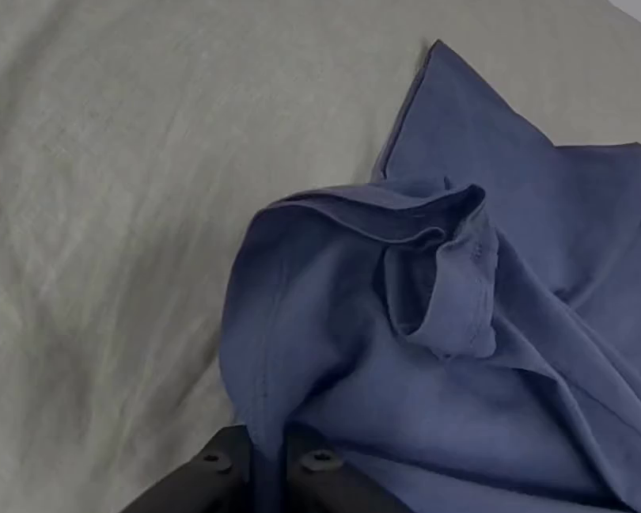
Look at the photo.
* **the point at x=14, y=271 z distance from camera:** 0.112 metres.
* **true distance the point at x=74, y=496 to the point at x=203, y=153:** 0.120 metres.
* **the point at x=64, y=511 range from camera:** 0.093 metres.
